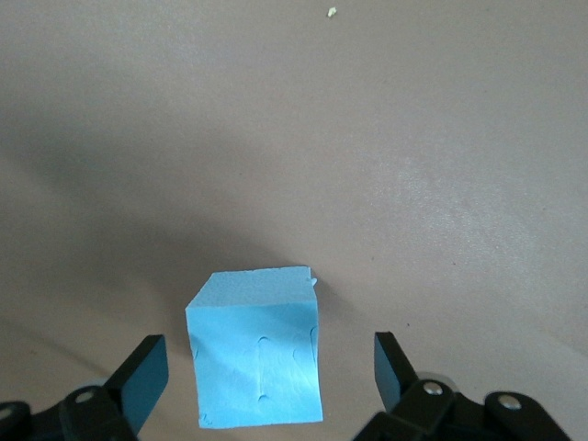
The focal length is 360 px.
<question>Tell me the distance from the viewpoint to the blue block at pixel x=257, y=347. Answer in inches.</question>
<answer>The blue block at pixel x=257, y=347 sits about 5.5in away.</answer>
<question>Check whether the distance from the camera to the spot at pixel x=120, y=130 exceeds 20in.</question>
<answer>no</answer>
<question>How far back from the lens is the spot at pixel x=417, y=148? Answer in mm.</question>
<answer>Around 202mm.</answer>
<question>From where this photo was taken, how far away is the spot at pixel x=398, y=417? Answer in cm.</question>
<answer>Depth: 9.7cm.</answer>
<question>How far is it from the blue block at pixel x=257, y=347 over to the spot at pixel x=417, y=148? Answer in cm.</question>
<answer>They're about 13.9cm apart.</answer>
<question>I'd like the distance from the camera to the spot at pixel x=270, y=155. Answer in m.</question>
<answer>0.202m from the camera.</answer>
